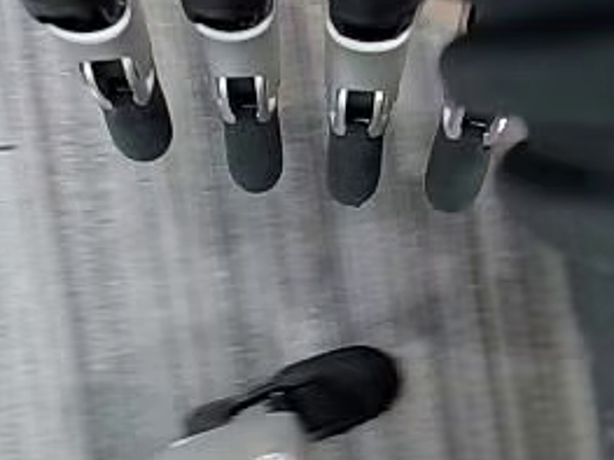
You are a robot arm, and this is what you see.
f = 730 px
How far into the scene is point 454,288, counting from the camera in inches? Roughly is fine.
25 in
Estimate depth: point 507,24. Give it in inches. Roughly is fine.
3 in
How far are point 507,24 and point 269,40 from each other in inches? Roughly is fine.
4 in
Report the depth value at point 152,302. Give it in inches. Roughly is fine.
23 in
